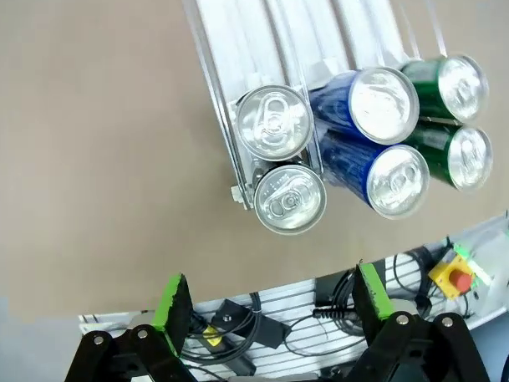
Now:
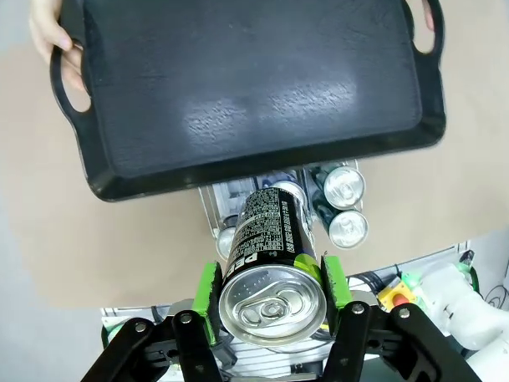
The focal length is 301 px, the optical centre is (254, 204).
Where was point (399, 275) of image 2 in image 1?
[451, 247]
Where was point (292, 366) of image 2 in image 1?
[324, 370]
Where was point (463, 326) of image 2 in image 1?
out of view
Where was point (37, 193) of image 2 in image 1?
out of view
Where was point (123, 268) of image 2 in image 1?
[96, 257]
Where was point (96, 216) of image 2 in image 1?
[54, 180]
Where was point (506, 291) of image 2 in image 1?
out of view
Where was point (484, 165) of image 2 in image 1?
out of view
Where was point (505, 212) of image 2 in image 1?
out of view
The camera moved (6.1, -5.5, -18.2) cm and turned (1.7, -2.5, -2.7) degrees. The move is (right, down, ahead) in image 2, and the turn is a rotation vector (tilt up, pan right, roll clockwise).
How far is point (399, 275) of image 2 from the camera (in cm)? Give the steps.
In image 1: (451, 247)
Lens distortion: too large to triangulate
Depth ≈ 71.4 cm
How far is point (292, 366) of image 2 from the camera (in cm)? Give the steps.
In image 1: (324, 370)
Lens distortion: too large to triangulate
Depth ≈ 80.0 cm
